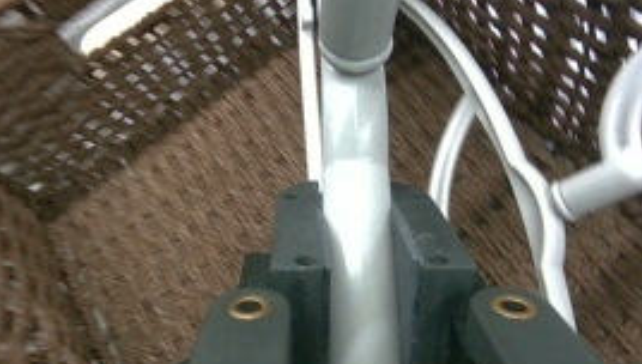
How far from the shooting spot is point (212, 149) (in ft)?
1.022

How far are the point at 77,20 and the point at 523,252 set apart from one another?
24.8 cm

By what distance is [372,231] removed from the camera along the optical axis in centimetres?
9.6

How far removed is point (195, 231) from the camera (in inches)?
11.28

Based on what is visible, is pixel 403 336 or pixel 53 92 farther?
pixel 53 92

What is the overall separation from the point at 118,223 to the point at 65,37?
106 millimetres

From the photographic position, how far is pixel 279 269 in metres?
0.079

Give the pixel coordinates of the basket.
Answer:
[219,164]

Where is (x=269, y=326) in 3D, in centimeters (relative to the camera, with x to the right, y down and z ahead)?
(-0.7, 1.9, 6.8)

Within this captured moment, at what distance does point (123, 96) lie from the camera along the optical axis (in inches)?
12.04

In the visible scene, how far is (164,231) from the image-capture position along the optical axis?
291 mm

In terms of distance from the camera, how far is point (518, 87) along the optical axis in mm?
261

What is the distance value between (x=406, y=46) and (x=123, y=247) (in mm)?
202

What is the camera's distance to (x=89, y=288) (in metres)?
0.283

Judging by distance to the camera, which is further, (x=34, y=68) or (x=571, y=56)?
(x=34, y=68)

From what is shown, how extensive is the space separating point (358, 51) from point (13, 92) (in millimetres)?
231

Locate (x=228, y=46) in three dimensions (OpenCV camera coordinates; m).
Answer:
(-0.059, -0.085, 0.328)

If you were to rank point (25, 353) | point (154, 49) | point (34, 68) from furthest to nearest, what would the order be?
point (154, 49) > point (34, 68) > point (25, 353)
